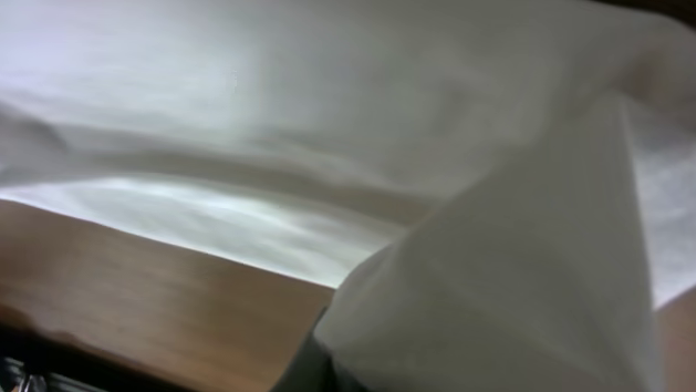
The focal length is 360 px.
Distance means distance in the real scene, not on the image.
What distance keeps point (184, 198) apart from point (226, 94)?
6.3 cm

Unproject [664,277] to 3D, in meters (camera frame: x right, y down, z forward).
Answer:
(0.136, 0.035, 0.154)

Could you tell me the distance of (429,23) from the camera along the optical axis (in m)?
0.12

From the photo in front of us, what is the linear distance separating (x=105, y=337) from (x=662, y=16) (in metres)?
0.38

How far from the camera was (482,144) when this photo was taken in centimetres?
13.3

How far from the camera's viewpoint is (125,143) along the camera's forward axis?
0.16 meters

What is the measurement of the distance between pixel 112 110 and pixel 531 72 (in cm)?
16.6

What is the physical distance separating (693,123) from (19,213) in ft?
1.10

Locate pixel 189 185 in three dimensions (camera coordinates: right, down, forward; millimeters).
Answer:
(-76, -5, 173)

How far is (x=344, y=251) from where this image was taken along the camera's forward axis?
17.9 cm

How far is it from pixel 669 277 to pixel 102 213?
276 millimetres

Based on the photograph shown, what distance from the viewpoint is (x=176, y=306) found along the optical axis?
0.798 ft

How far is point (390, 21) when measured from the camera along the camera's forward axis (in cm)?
12.0

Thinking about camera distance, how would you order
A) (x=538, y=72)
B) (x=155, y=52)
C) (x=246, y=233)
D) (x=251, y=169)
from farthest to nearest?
(x=246, y=233), (x=251, y=169), (x=155, y=52), (x=538, y=72)

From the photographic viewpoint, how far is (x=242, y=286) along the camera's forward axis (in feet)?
0.71

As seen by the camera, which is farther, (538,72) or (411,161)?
(411,161)

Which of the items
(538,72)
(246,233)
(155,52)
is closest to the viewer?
(538,72)

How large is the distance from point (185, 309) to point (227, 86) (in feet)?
0.56

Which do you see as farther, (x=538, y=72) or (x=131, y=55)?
(x=131, y=55)

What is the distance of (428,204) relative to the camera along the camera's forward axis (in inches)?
6.00

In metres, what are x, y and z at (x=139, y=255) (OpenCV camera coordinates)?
(-0.129, 0.037, 0.221)

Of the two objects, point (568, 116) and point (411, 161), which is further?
point (411, 161)

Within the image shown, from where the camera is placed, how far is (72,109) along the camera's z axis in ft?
0.51
